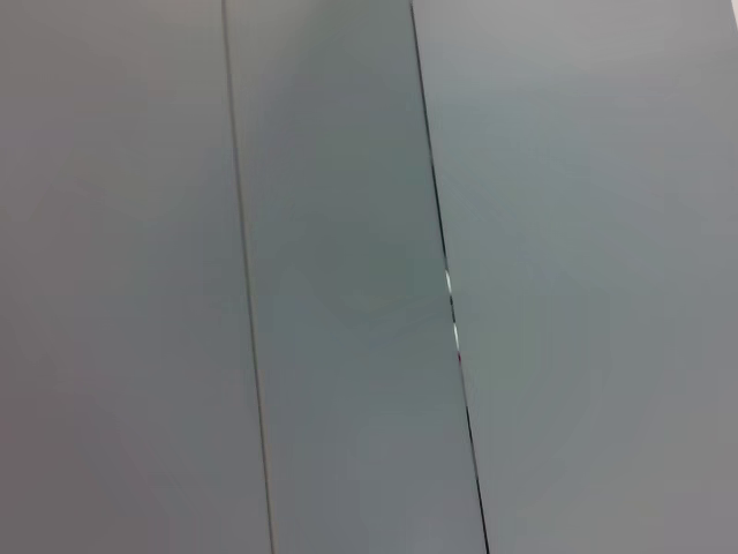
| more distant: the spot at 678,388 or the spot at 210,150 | spot at 678,388 |
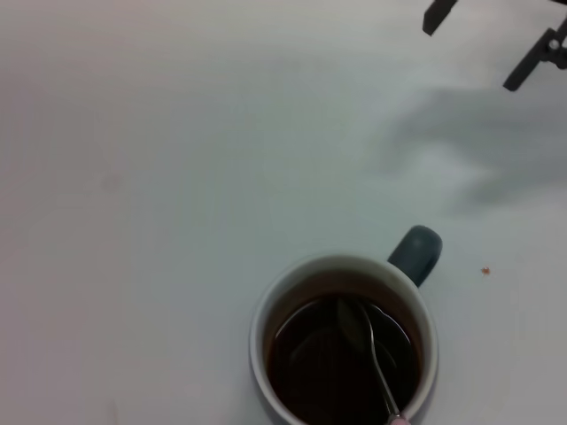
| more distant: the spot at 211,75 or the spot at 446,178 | spot at 211,75 |
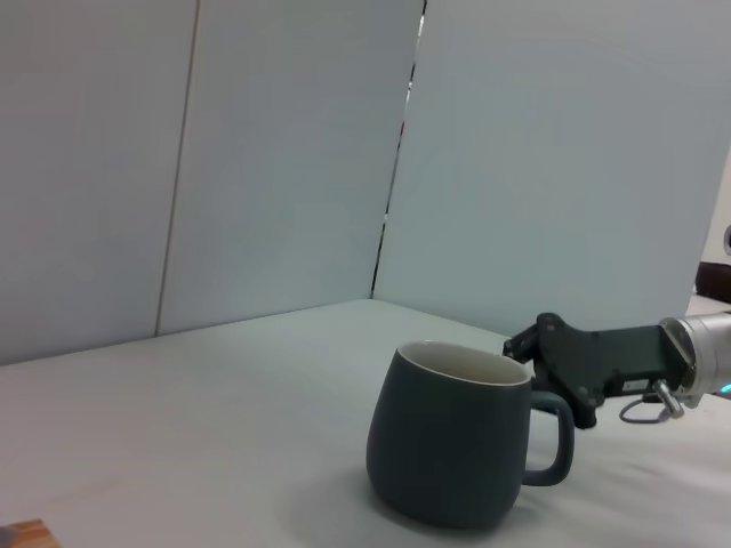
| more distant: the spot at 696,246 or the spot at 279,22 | spot at 696,246 |
